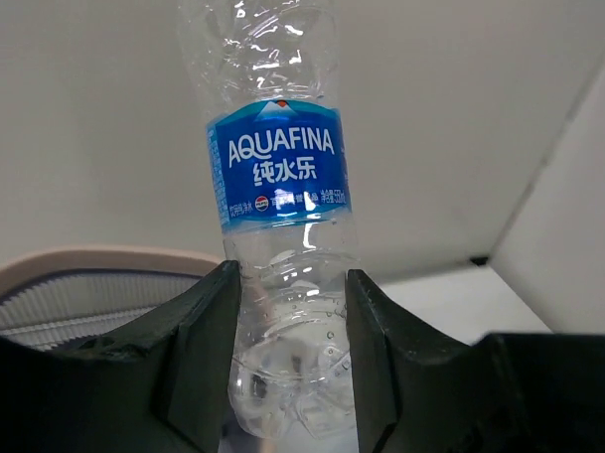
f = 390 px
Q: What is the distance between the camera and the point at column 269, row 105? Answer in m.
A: 0.144
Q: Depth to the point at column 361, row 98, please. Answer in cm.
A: 56.6
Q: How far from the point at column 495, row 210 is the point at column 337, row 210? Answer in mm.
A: 787
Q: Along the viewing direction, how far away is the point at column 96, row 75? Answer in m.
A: 0.447
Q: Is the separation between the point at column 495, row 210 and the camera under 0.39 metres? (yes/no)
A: No
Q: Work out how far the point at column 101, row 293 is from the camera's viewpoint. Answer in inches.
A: 15.0
